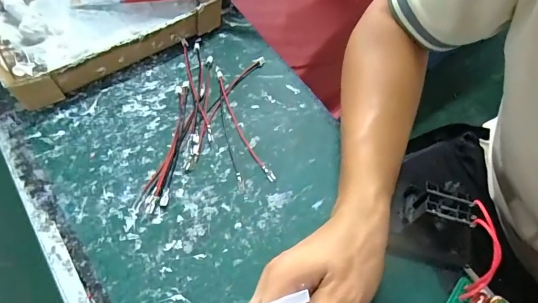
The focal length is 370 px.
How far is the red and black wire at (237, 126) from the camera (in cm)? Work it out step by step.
Opposite edges: (217, 74), (273, 182)
True size ≈ 12.1 cm
Size in pixels = √((273 − 217)² + (182 − 74)²) = 122 px
Depth = focal length × true size ÷ size in pixels = 370 × 12.1 ÷ 122 = 36.7 cm
